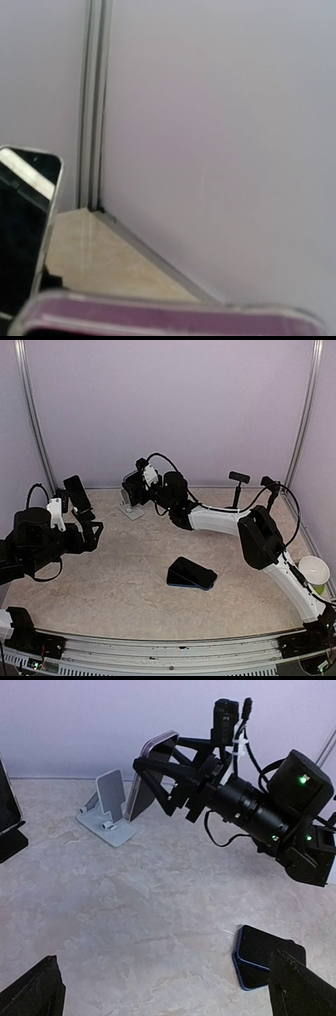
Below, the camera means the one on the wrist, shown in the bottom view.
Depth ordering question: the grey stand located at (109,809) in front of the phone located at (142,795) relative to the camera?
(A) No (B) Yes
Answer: A
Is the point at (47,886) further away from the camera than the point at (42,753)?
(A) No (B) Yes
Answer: A
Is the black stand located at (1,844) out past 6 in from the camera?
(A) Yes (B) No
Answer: A
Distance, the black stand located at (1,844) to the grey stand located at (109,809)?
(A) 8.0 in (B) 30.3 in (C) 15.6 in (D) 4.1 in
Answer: A
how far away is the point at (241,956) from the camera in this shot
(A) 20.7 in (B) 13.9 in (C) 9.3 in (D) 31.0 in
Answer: B
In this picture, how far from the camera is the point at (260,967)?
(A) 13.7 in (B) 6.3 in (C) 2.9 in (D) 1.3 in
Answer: A
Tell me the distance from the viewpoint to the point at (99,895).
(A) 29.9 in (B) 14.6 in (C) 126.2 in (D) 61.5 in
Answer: B
